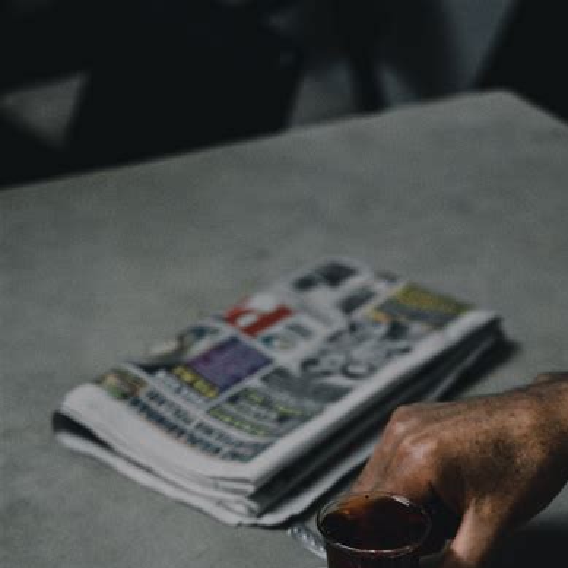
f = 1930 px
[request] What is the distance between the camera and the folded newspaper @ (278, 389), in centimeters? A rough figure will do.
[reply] Approximately 125 cm.
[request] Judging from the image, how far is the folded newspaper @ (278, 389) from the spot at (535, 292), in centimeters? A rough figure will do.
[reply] Straight line: 26 cm.
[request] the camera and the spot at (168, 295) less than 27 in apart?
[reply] nope
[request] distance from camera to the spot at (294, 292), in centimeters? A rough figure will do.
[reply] Looks like 136 cm.
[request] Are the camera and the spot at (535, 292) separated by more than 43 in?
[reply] yep
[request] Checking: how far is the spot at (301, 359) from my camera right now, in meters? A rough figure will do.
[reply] That's 1.28 m.
